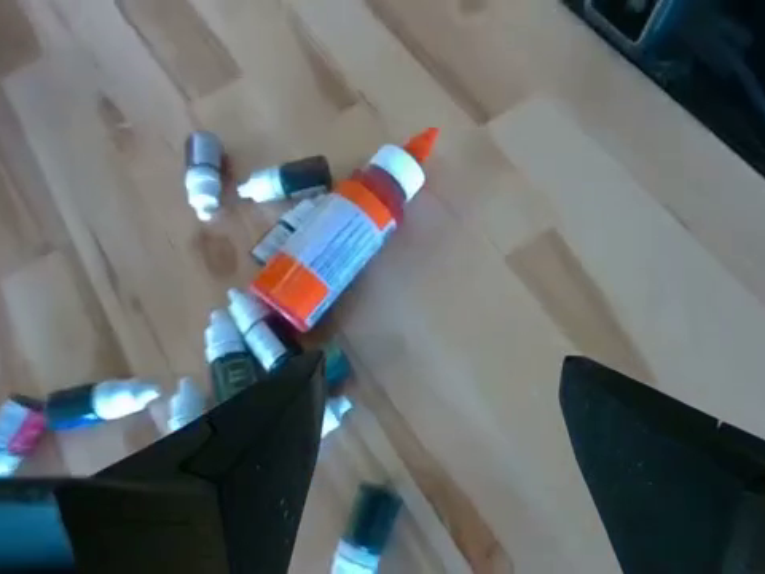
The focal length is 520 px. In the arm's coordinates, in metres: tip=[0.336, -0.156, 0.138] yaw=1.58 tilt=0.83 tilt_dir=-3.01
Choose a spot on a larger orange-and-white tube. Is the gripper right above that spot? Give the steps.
Larger orange-and-white tube: at (337, 254)
Where the gripper would land: (469, 468)
Gap right in the image ≈ -0.053 m
Gap up in the image ≈ 0.087 m
Image right, in the arm's axes = (cos(yaw), sin(yaw)) = (cos(1.58), sin(1.58)) = (-0.009, 1.000)
Image up, in the arm's axes = (-sin(yaw), cos(yaw)) = (-1.000, -0.009)
Move = gap right × image right + gap up × image up = -0.053 × (-0.009, 1.000) + 0.087 × (-1.000, -0.009) = (-0.087, -0.054) m
New position = tip + move = (0.336, -0.156) + (-0.087, -0.054) = (0.249, -0.210) m
Distance to move = √((-0.087)² + (-0.054)²) = 0.102 m
Lined up (within 0.02 m)? 0.102 ≥ 0.02, so no
